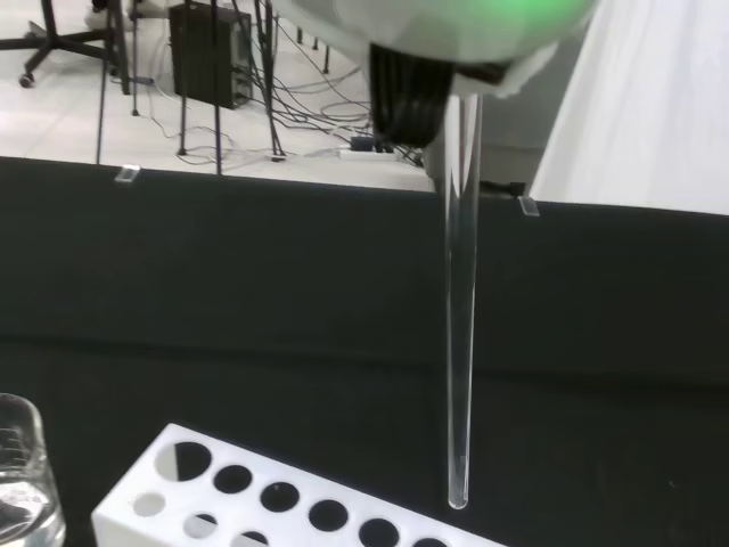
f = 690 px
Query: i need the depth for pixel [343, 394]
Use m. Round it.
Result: 0.57 meters.
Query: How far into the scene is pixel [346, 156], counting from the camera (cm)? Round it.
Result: It's 266 centimeters away.
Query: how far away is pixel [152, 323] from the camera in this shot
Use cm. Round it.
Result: The depth is 63 centimeters.
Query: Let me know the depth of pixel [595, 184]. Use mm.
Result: Around 1675 millimeters.
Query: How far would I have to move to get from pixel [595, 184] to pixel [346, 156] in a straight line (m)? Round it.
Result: The distance is about 1.19 meters.
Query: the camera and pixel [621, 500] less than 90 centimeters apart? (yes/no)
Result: yes
